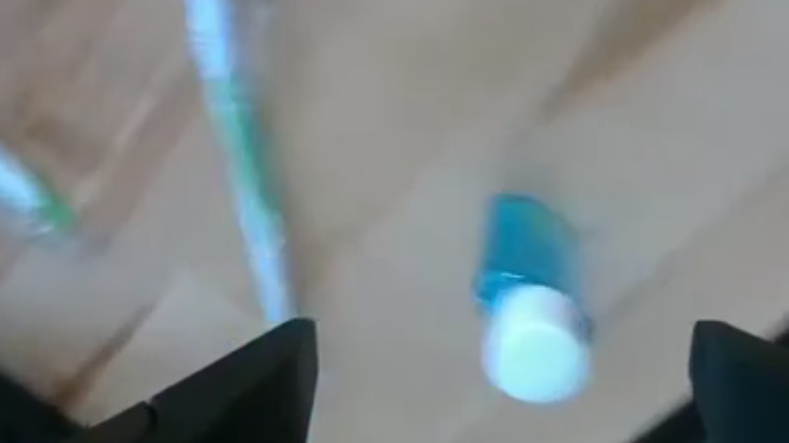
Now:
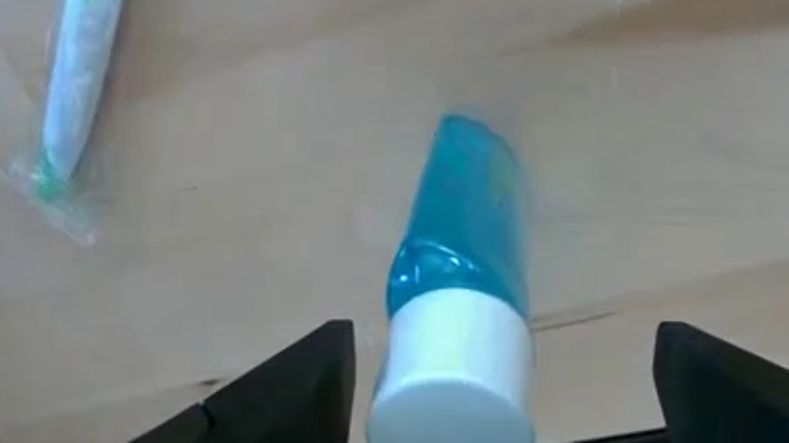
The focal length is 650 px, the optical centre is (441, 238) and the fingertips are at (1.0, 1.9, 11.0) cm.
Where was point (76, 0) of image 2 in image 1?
[263, 250]
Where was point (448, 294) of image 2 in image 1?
[517, 292]
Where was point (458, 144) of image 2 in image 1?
[506, 213]
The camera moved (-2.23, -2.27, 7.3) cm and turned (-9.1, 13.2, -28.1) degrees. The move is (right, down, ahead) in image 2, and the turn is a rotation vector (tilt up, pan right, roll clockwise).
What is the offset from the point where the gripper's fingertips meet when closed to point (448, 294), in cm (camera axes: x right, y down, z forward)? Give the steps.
Same point in image 1: (517, 292)
Lens distortion: small
With the camera's turn undone = (517, 292) rotated by (9.1, -13.2, 28.1) degrees = (363, 185)
Shift in y = 185 − 294 = -109 px
Pixels from centre = 185 − 238 = -53 px
Depth = (focal length × move down − pixels from centre × move ahead) / shift = (650 × (-2.27) − (-53) × 7.3) / (-109) = (-1475.5 − (-386.9)) / (-109) = -1088.6 / (-109) = 10.0 cm
Right of the camera = (x − centre x) × depth / focal length = (448 − 441) × 10.0 / 650 = 0.1 cm
Down from the camera = (y − centre y) × depth / focal length = (294 − 238) × 10.0 / 650 = 0.9 cm
Offset = (right, down, depth) − fingertips = (0.1, 0.9, 10.0) − (1.0, 1.9, 11.0) = (-0.9, -1.0, -1.0) cm
If I closed now, would that point be between the fingertips? maybe
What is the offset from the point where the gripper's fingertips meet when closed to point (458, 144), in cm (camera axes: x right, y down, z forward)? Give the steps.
Same point in image 1: (506, 213)
Lens distortion: small
With the camera's turn undone = (506, 213) rotated by (9.1, -13.2, 28.1) degrees = (391, 110)
Shift in x = 391 − 458 = -67 px
Pixels from centre = 391 − 441 = -50 px
Depth = (focal length × move right − pixels from centre × move ahead) / shift = (650 × (-2.23) − (-50) × 7.3) / (-67) = (-1449.5 − (-365)) / (-67) = -1084.5 / (-67) = 16.2 cm
Right of the camera = (x − centre x) × depth / focal length = (458 − 441) × 16.2 / 650 = 0.4 cm
Down from the camera = (y − centre y) × depth / focal length = (144 − 238) × 16.2 / 650 = -2.3 cm
Offset = (right, down, depth) − fingertips = (0.4, -2.3, 16.2) − (1.0, 1.9, 11.0) = (-0.6, -4.2, 5.2) cm
If I closed now, would that point be between the fingertips? no
